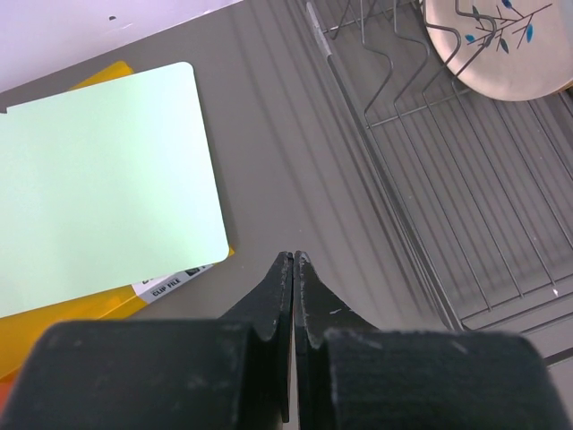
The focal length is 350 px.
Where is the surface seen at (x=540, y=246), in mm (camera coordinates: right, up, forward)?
(234, -29, 325)

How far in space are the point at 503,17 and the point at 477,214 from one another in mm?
166

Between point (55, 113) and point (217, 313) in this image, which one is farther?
point (55, 113)

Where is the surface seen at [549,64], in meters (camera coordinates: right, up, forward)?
(0.189, 0.111, 0.254)

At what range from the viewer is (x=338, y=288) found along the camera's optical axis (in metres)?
0.33

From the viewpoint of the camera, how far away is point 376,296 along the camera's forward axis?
325 millimetres

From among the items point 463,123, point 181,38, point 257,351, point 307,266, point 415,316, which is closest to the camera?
point 257,351

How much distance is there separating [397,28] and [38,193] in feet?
1.33

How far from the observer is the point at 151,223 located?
33.2 centimetres

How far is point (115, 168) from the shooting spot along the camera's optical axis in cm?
34.7

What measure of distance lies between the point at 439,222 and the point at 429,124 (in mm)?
99

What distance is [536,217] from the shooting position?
0.33m

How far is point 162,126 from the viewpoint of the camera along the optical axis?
13.94 inches

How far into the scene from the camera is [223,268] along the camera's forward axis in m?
0.34

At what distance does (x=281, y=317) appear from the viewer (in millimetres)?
79

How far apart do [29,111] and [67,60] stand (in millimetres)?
68

